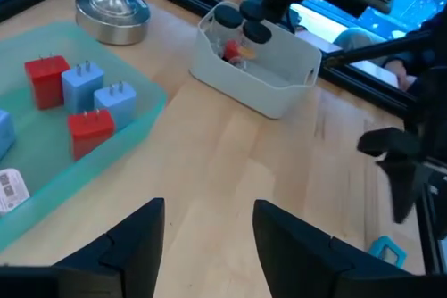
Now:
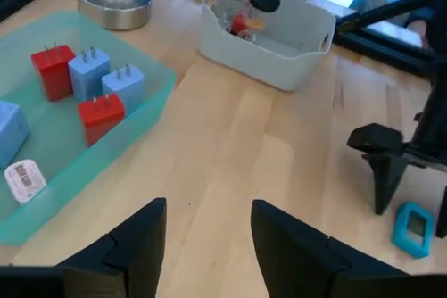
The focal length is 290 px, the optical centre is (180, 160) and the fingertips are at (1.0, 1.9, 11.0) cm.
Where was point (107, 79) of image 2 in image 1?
[99, 94]
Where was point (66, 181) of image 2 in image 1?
[50, 194]
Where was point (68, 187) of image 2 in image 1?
[50, 200]
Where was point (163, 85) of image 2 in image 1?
[154, 104]
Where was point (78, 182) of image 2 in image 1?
[62, 195]
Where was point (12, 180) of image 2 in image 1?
out of view
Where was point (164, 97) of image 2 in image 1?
[154, 116]
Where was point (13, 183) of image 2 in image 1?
out of view
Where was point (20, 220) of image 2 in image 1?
out of view
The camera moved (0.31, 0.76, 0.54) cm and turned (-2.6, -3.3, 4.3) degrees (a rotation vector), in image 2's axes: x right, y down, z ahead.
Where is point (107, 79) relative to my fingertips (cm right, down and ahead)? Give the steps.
Same point in image 1: (99, 94)
Lens distortion: small
Corrected for the turn = (99, 94) rotated by (2.6, 3.3, -4.3) degrees = (111, 87)
Shift in y = 87 - 79 = 8 px, too small to triangulate
Depth: about 33.2 cm
Right of the camera = (x - centre x) * depth / focal length = (107 - 180) * 33.2 / 290 = -8.4 cm
Down from the camera = (y - centre y) * depth / focal length = (79 - 160) * 33.2 / 290 = -9.3 cm
From the fingertips = (right, down, depth) - fingertips = (-8.4, -9.3, 33.2) - (1.0, 1.9, 11.0) = (-9.4, -11.2, 22.2) cm
Between the fingers? no
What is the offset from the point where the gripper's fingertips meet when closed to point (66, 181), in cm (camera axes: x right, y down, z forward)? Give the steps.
Same point in image 1: (50, 194)
Lens distortion: small
Corrected for the turn = (50, 194) rotated by (2.6, 3.3, -4.3) degrees = (72, 189)
Shift in y = 189 - 181 = 8 px, too small to triangulate
Depth: about 27.1 cm
Right of the camera: about -10.8 cm
Down from the camera: about 1.9 cm
From the fingertips = (right, down, depth) - fingertips = (-10.8, 1.9, 27.1) - (1.0, 1.9, 11.0) = (-11.8, 0.0, 16.1) cm
Between the fingers? no
